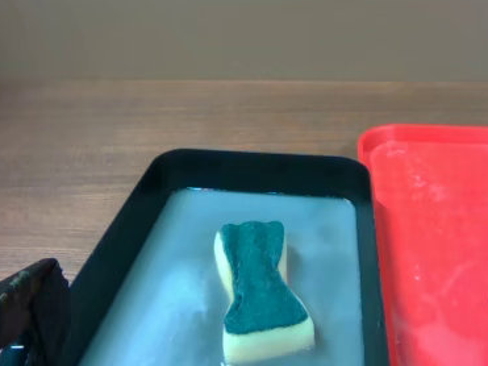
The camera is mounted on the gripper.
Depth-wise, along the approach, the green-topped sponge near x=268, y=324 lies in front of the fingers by 0.100 metres.
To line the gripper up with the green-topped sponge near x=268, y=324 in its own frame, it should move 0.007 metres to the left and 0.137 metres down.
